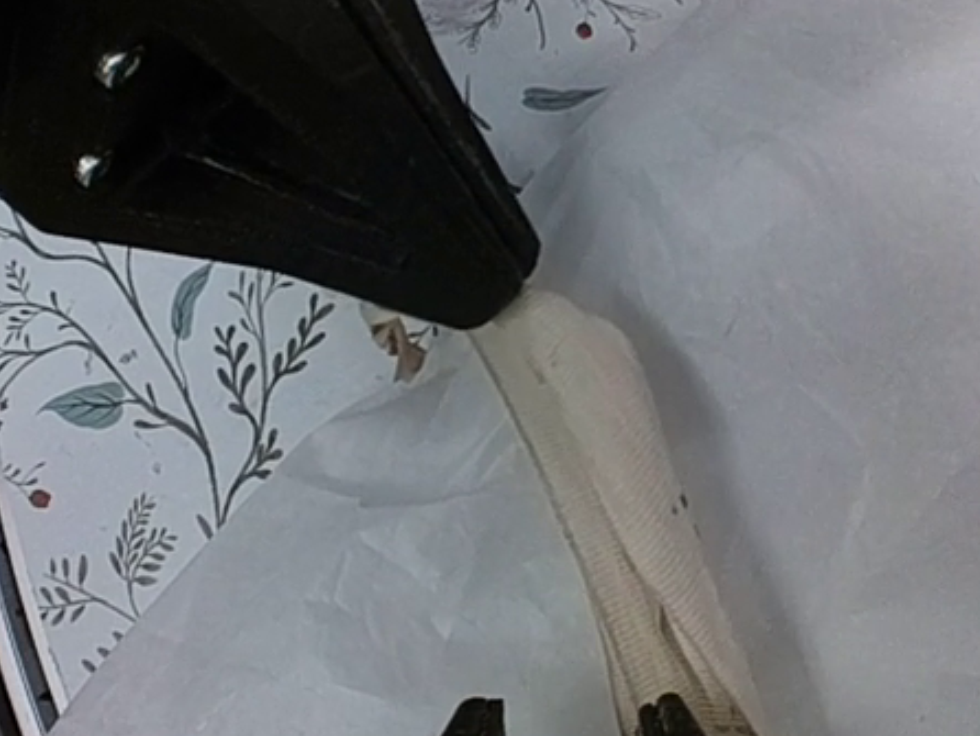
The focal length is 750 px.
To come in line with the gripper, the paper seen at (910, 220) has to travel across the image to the left.
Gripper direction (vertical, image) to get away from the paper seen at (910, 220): down.
